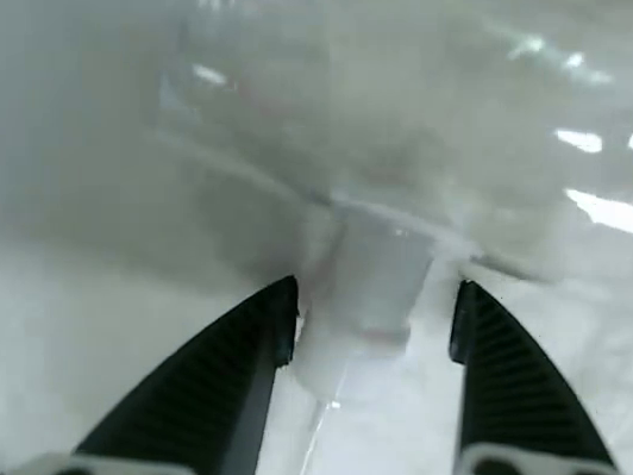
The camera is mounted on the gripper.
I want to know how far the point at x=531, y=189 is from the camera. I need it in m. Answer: around 0.122 m
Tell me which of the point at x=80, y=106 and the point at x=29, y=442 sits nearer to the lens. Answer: the point at x=80, y=106
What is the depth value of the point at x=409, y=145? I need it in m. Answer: around 0.121 m
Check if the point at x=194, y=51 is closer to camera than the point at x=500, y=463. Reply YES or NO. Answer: NO
